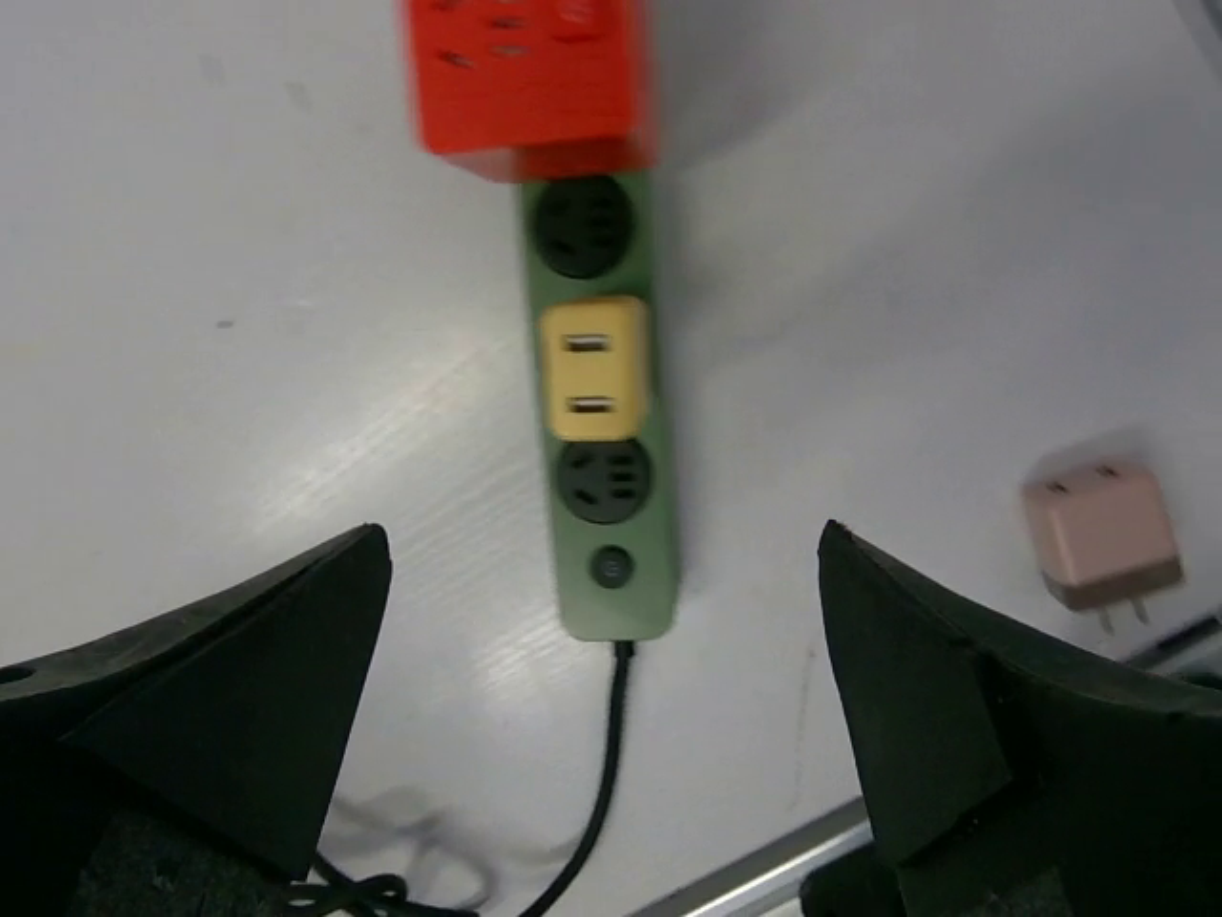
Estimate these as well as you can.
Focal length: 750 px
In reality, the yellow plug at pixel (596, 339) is 0.030 meters wide.
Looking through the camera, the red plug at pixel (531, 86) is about 0.191 meters away.
